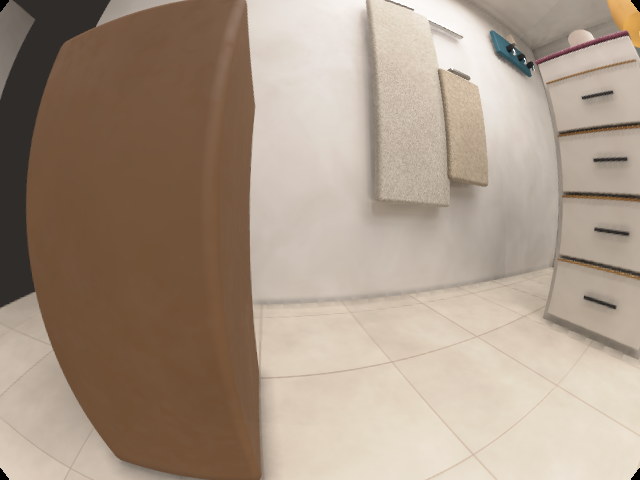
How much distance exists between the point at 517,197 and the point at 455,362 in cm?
159.1

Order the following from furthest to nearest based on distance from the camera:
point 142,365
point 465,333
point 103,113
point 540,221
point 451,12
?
point 540,221 > point 451,12 > point 465,333 > point 142,365 > point 103,113

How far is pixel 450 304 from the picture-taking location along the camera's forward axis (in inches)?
42.32

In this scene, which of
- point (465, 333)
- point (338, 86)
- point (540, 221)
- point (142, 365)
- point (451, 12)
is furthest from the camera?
point (540, 221)

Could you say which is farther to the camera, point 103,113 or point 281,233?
point 281,233

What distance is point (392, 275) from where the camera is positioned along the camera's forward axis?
1.226 metres

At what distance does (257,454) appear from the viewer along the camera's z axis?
0.881 feet

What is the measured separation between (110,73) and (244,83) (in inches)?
7.44

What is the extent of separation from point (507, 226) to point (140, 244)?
6.646 ft

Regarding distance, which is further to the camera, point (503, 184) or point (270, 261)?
point (503, 184)

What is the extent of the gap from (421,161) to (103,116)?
1200 mm

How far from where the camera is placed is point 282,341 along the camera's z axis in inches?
30.42

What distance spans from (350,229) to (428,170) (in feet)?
1.657

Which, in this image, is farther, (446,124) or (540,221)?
(540,221)

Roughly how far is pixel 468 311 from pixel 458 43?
1.909 meters

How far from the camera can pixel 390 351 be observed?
2.321 ft

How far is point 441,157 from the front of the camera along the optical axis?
108.5cm

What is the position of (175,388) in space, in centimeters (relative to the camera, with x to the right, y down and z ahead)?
(-16.4, 16.8, 19.6)

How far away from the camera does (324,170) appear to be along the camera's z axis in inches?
42.47

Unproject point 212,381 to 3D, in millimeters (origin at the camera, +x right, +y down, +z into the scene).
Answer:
(-115, 152, 204)

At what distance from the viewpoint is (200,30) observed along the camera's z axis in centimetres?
15.4

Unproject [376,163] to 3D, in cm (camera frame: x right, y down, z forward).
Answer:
(26.3, -35.7, 104.3)

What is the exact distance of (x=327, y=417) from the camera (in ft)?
1.416
